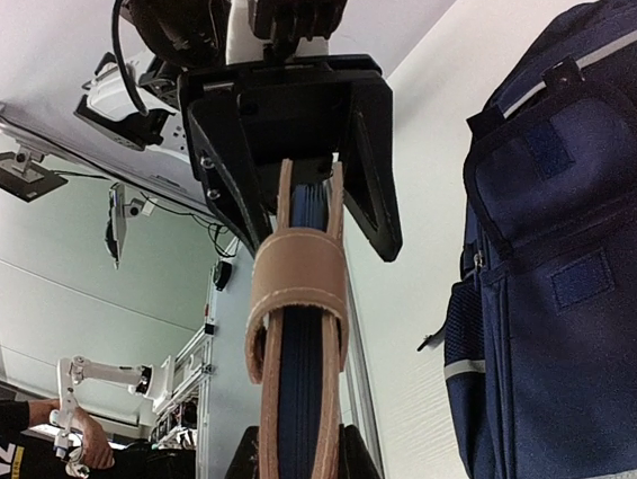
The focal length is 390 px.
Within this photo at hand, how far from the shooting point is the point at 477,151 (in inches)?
9.32

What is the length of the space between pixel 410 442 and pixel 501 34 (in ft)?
1.853

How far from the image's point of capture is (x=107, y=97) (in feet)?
1.204

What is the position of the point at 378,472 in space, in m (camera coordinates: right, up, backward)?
(0.012, -0.047, -0.068)

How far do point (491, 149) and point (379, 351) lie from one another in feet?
1.042

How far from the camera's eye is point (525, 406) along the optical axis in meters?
0.183

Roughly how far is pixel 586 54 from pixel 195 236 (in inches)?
67.41

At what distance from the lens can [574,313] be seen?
181mm

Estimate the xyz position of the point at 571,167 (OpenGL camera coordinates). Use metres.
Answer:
(0.151, 0.043, -0.196)

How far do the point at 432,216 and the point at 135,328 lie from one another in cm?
189.6

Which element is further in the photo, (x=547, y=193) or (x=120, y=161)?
(x=120, y=161)

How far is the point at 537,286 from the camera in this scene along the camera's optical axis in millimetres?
207

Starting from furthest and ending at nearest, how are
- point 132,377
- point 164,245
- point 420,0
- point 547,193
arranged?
point 164,245, point 132,377, point 420,0, point 547,193

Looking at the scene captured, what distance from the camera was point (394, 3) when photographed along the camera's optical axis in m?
0.632

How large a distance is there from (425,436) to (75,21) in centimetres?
88.3

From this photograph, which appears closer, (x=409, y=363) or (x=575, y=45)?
(x=575, y=45)

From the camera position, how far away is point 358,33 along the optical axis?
67.4 centimetres

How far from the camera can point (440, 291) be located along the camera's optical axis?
1.413 feet

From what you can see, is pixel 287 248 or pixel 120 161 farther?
pixel 120 161

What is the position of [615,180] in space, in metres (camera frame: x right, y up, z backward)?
(0.172, 0.034, -0.178)

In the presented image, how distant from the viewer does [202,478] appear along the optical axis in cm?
73.3

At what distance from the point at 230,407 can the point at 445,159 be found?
0.628 meters

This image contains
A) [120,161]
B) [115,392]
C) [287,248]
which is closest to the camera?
[287,248]
